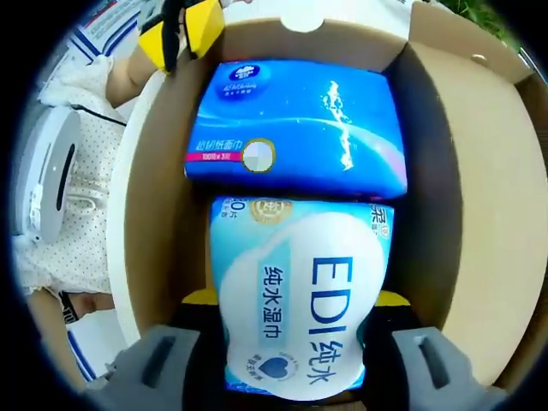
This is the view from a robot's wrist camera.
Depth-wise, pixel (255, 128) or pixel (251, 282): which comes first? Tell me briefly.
Between pixel (251, 282) and pixel (255, 128), the nearer to the camera turns out to be pixel (251, 282).
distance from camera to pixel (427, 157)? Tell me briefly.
The camera sees pixel (427, 157) at a depth of 76 millimetres.
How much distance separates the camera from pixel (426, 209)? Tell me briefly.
The camera is separated from pixel (426, 209) by 78 millimetres.
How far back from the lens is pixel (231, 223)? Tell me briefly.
In this image, the depth of pixel (231, 223) is roughly 69 millimetres.
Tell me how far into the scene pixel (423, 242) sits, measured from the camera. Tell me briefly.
Pixel (423, 242) appears at a camera distance of 79 millimetres.
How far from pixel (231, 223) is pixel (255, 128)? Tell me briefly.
Between pixel (255, 128) and pixel (231, 223), the distance is 52 millimetres.
